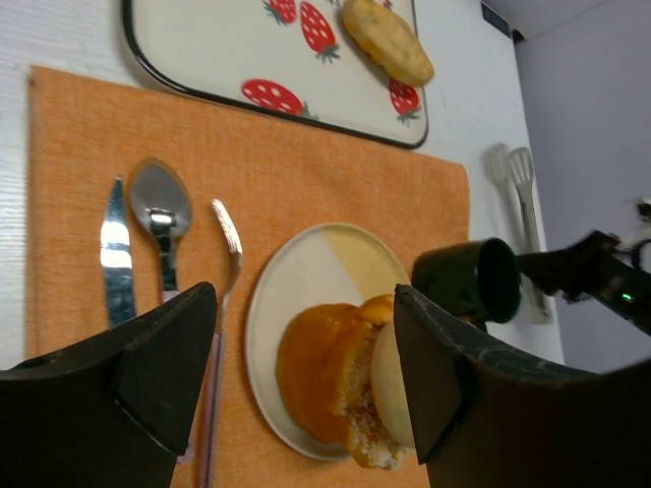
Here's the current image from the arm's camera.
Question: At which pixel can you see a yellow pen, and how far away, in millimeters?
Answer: Yellow pen not visible.

Question: Along the gripper's pointing direction, would the plate near x=305, y=270 lie beyond a 50 millimetres advance?
Answer: Yes.

